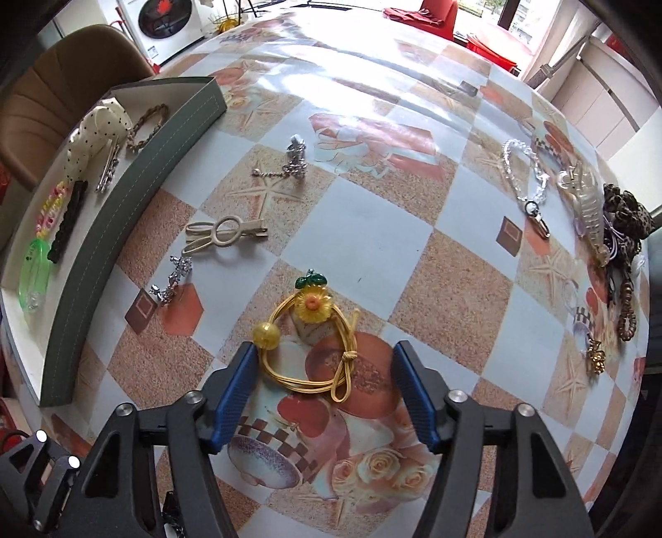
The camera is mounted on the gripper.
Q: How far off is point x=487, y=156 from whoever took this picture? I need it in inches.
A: 6.1 in
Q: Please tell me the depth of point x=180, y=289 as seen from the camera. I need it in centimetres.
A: 13.1 cm
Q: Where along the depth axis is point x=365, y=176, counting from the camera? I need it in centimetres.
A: 14.8 cm
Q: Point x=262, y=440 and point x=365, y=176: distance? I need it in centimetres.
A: 16.3 cm
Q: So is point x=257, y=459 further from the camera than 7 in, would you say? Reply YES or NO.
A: NO
